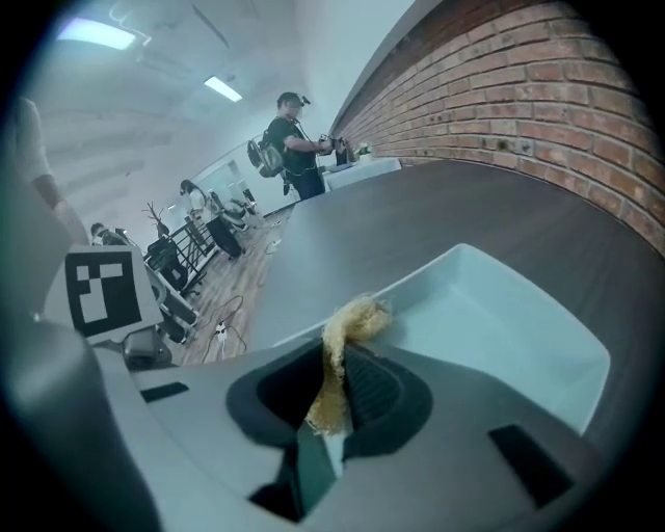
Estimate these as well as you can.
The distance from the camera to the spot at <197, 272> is 276.7 cm.
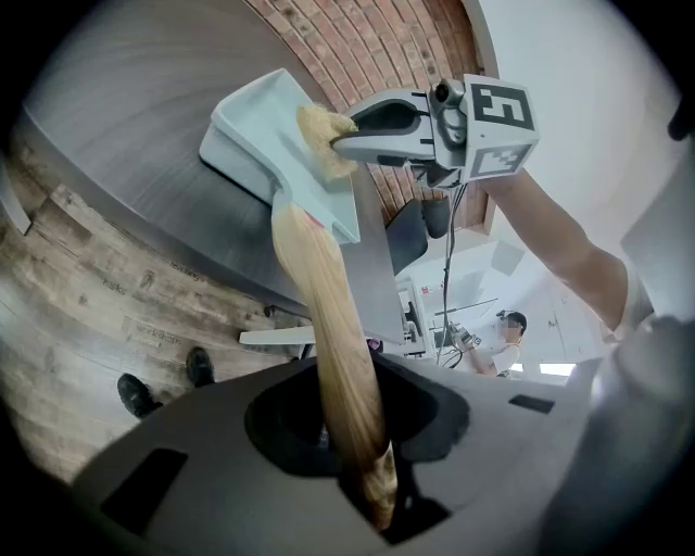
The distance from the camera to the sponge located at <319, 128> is 12.1 cm.
